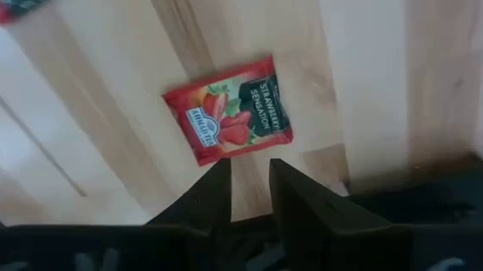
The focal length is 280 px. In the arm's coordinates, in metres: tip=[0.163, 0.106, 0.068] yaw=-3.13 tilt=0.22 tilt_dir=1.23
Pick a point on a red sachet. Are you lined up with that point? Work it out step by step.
Red sachet: pixel (230, 122)
Going straight down, the gripper lands at: (250, 85)
Offset right in the picture ~ -0.012 m
Offset up in the picture ~ -0.029 m
Picture right, in the arm's axes = (cos(yaw), sin(yaw)) = (cos(-3.13), sin(-3.13)) = (-1.000, -0.012)
Picture up, in the arm's axes = (-sin(yaw), cos(yaw)) = (0.012, -1.000)
Move = offset right * picture right + offset up * picture up = -0.012 * (-1.000, -0.012) + (-0.029) * (0.012, -1.000) = (0.012, 0.029) m
New position = tip + move = (0.163, 0.106) + (0.012, 0.029) = (0.175, 0.135) m
Distance to move = sqrt(0.012**2 + 0.029**2) = 0.031 m
Lined up (within 0.02 m)? 0.031 >= 0.02, so no
